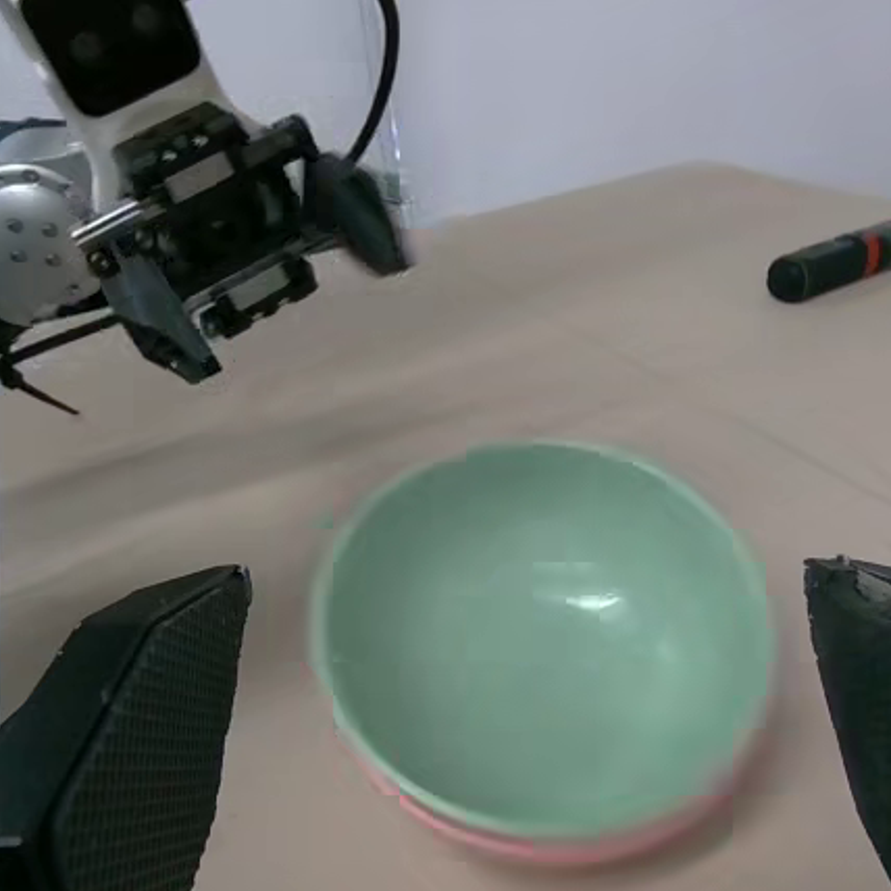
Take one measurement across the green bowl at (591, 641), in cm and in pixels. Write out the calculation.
Actual size ≈ 13.5 cm
Edge pixels: (311, 641), (773, 641)
Size in pixels = 773 - 311 = 462 px
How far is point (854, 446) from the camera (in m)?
0.410
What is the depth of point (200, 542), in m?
0.397
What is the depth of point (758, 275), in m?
0.596
